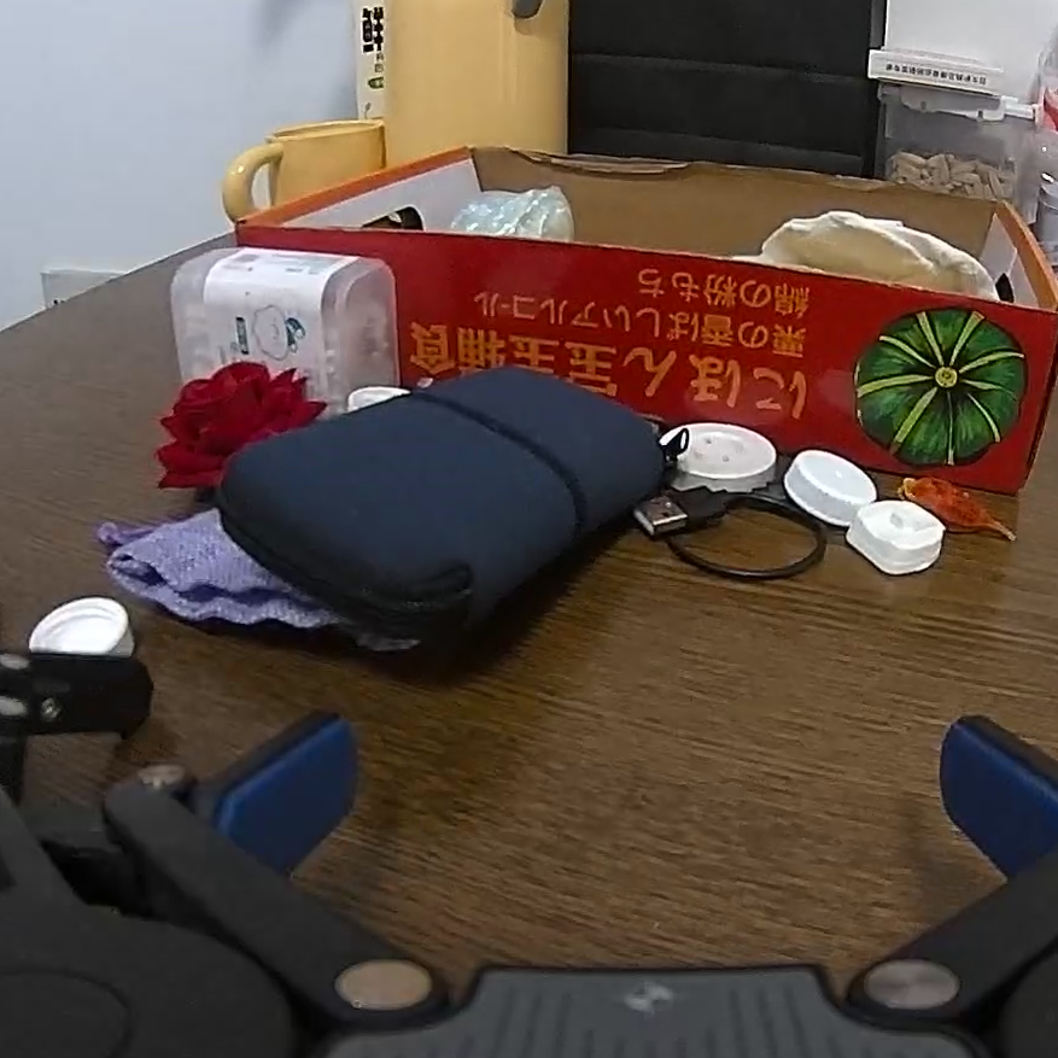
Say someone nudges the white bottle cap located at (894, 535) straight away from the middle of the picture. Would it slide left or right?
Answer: right
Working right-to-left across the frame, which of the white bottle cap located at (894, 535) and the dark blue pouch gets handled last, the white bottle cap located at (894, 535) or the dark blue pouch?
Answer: the dark blue pouch
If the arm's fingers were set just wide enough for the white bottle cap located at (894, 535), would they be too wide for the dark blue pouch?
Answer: no
